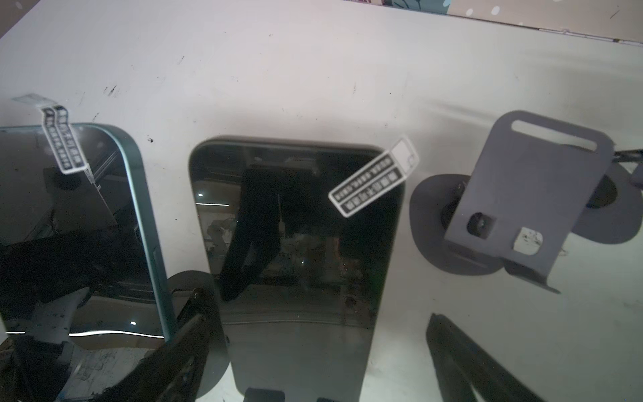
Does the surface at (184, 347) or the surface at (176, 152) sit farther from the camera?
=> the surface at (176, 152)
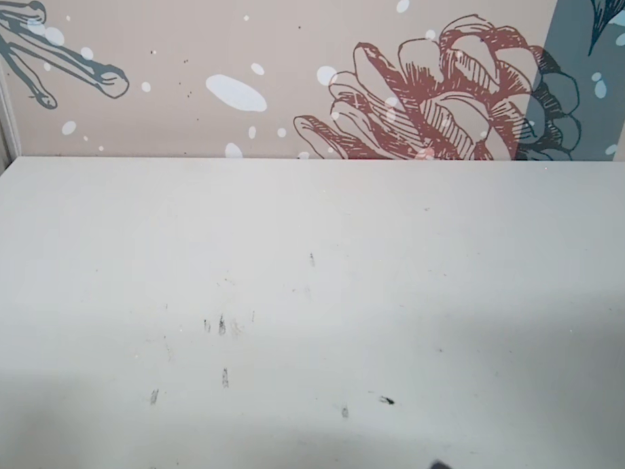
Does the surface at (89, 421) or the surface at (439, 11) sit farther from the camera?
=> the surface at (439, 11)
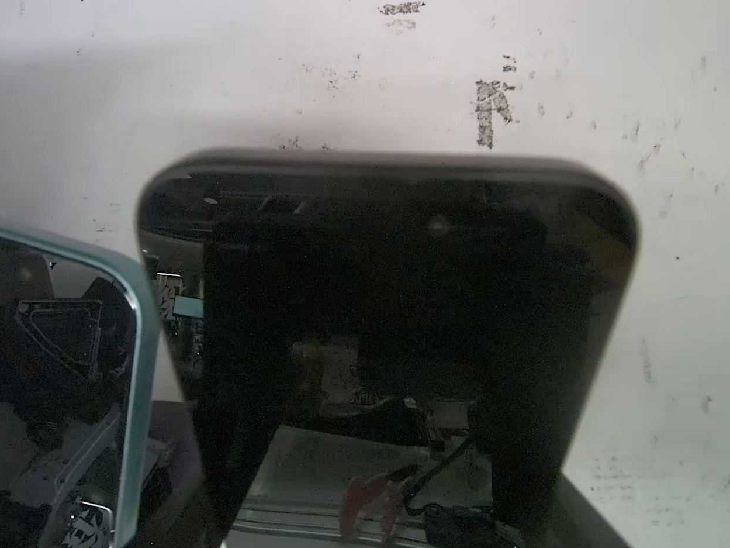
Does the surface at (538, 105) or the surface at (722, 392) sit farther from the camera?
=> the surface at (538, 105)
